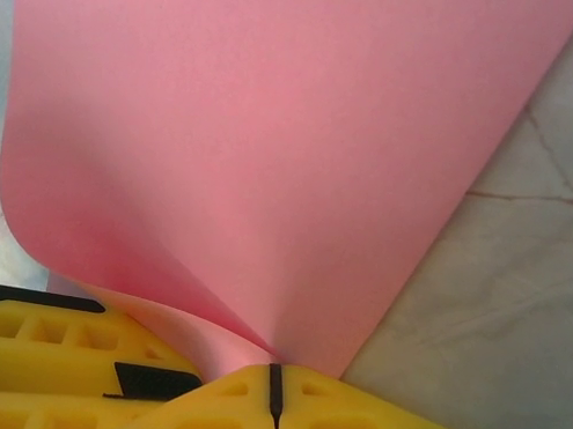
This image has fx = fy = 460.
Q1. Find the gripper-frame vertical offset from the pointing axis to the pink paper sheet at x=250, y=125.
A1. 5.4 cm up

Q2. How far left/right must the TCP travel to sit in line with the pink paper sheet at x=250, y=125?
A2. 0.5 cm to the left

